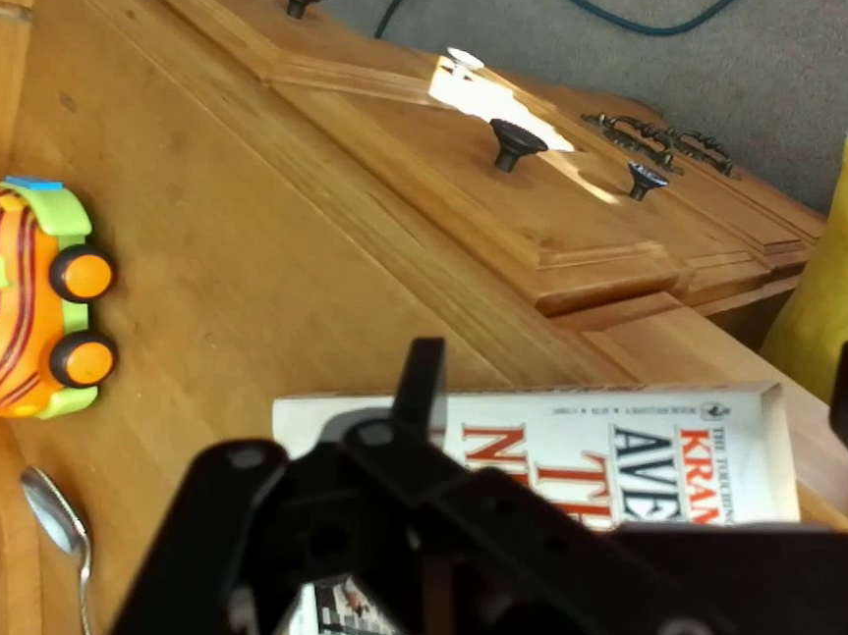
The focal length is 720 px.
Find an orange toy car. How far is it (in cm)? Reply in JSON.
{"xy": [16, 298], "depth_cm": 34.3}
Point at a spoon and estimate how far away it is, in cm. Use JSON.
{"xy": [59, 520], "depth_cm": 40.4}
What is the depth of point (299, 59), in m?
0.369
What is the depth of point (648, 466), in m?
0.173
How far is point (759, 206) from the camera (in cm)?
67.8
